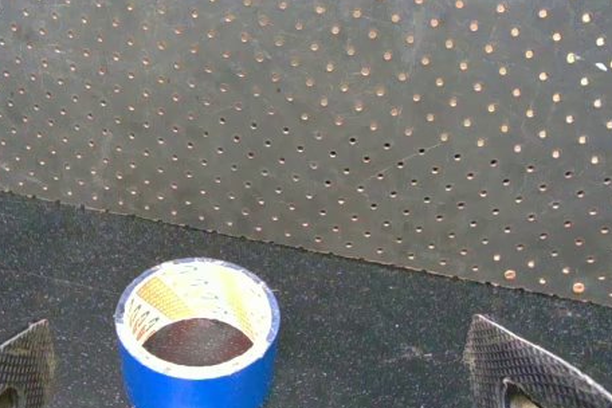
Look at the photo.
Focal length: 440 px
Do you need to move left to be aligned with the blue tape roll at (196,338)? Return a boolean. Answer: true
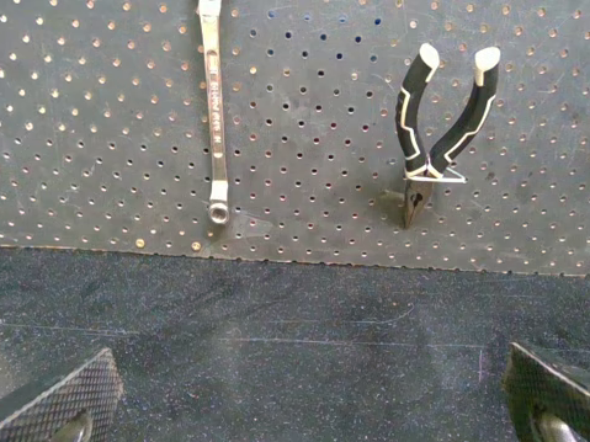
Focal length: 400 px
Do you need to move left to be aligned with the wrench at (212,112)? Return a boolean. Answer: true
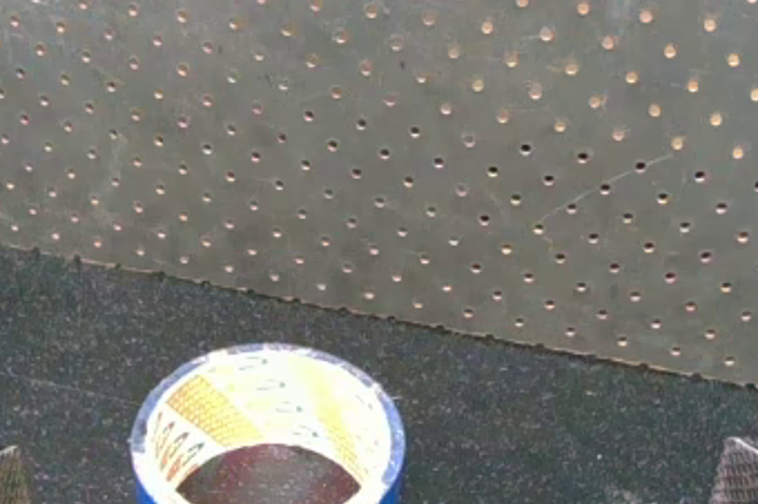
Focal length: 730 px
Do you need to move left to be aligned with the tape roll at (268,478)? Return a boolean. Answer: true
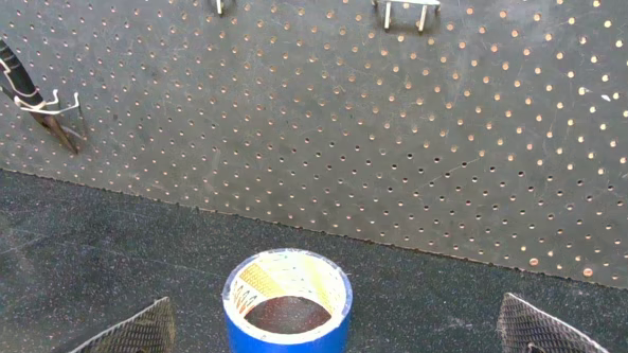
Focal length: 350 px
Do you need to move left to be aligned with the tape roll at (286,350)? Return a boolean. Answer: true
